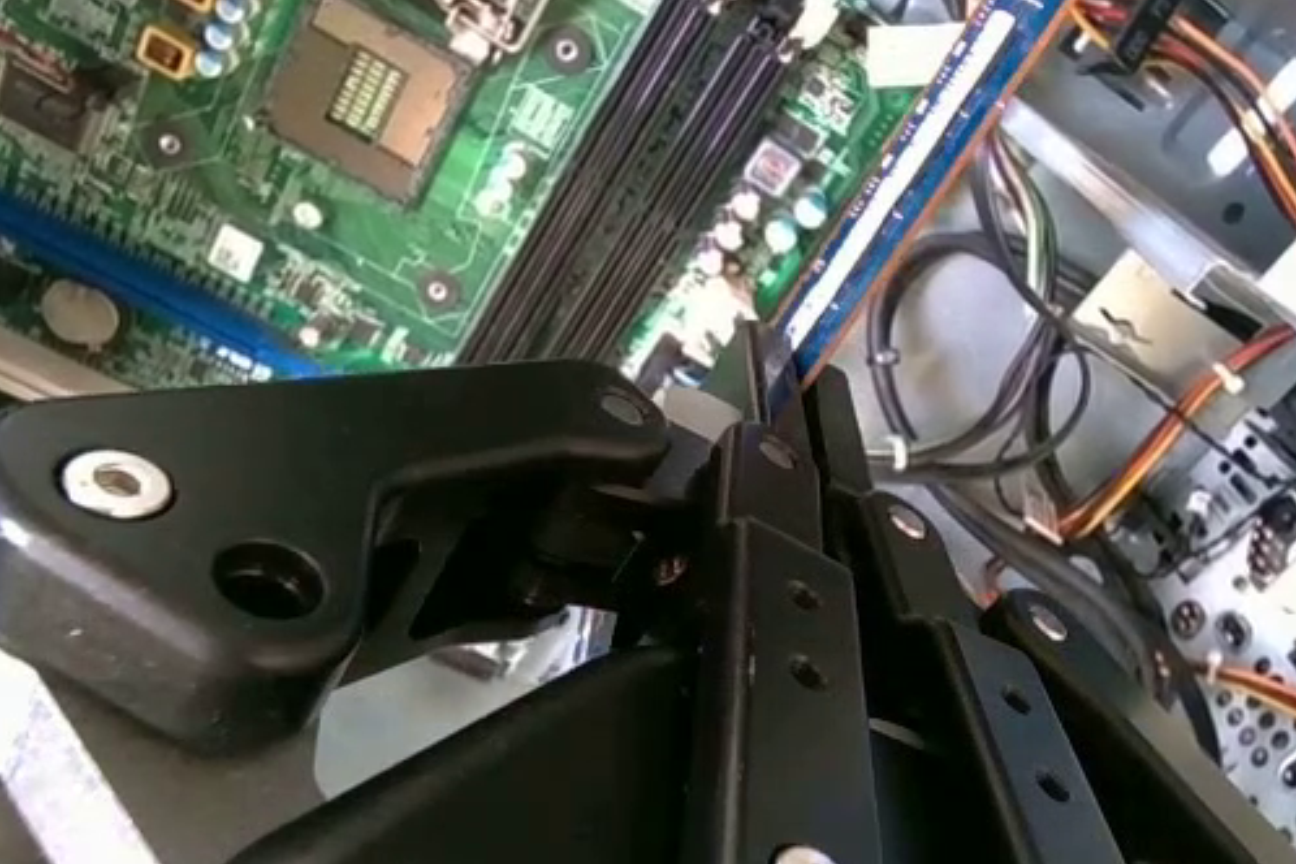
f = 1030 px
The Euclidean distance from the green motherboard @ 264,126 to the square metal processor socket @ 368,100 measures 1.1 inches.
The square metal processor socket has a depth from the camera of 10.2 inches.
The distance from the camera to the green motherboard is 10.3 inches.
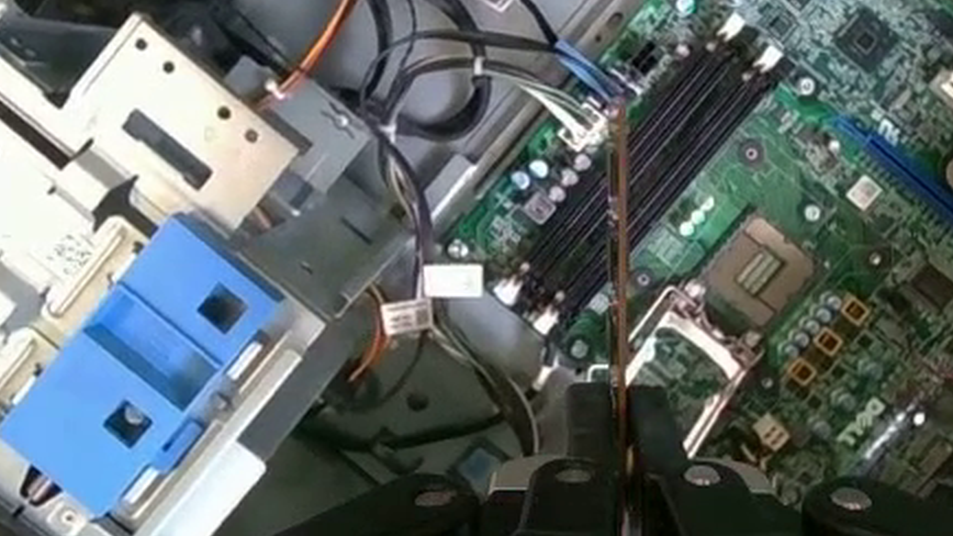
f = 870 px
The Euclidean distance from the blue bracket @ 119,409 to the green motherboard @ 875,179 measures 12.3 inches.
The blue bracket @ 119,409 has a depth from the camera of 9.7 inches.
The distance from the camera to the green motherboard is 15.5 inches.
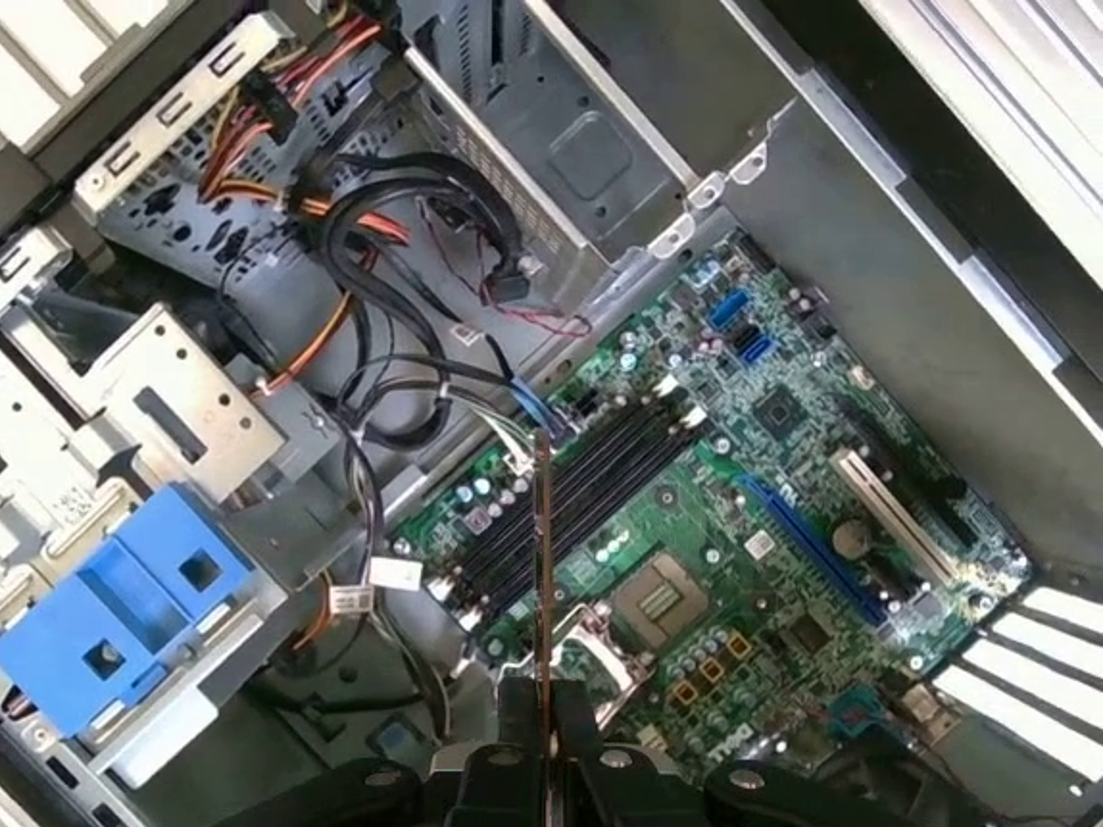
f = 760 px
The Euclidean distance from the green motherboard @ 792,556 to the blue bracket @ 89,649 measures 12.8 inches.
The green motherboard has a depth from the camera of 15.6 inches.
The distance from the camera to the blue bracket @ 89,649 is 9.5 inches.
